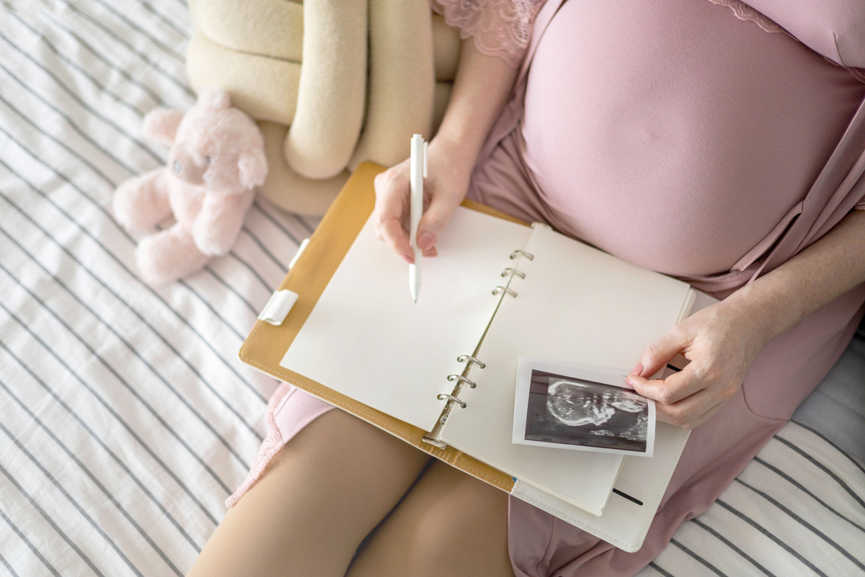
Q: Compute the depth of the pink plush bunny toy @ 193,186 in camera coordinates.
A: 66.7 cm
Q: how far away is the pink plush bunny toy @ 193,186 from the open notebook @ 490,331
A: 34.2 cm
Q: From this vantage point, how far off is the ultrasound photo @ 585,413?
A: 49.2 cm
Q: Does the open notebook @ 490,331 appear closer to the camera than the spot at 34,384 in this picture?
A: yes
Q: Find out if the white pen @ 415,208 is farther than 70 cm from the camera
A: no
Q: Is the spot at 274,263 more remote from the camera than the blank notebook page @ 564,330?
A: yes
